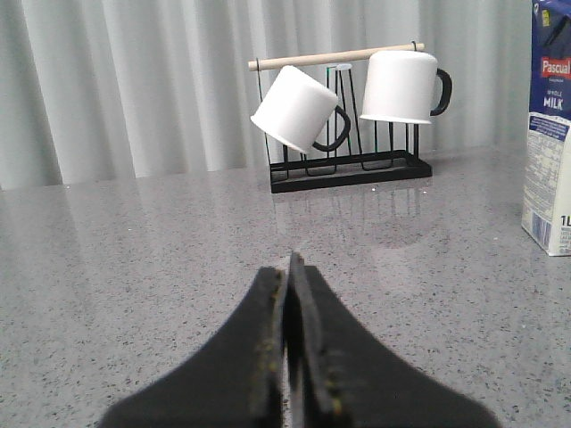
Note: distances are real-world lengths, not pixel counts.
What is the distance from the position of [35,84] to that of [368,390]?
865mm

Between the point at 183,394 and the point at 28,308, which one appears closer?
the point at 183,394

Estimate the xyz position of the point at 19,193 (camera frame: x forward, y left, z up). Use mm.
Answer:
(768, 465, 0)

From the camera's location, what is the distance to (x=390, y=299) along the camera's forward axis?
0.321 m

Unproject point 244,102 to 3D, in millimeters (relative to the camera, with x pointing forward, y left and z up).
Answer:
(782, 74, 163)

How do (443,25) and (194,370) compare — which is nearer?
(194,370)

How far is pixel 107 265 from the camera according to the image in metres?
0.432

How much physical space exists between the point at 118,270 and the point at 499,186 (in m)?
0.449

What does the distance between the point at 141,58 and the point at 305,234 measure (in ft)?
1.552

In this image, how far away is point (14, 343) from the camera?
0.314 metres

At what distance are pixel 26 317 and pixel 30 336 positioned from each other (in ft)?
0.108

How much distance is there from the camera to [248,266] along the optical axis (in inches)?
15.60

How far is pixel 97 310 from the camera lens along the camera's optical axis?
1.139 feet

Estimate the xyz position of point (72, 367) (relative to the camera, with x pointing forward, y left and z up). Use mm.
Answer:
(281, 136, -111)

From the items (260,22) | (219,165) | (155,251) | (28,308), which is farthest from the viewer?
(219,165)

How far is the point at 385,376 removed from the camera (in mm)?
66

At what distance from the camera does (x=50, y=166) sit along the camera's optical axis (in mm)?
810

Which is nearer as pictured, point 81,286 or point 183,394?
point 183,394

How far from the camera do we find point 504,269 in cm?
34.6

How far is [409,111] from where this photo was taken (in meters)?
0.555

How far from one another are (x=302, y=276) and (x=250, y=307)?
0.022m

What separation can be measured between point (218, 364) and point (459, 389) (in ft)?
0.672

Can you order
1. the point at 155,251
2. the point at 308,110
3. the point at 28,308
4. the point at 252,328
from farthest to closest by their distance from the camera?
the point at 308,110 → the point at 155,251 → the point at 28,308 → the point at 252,328
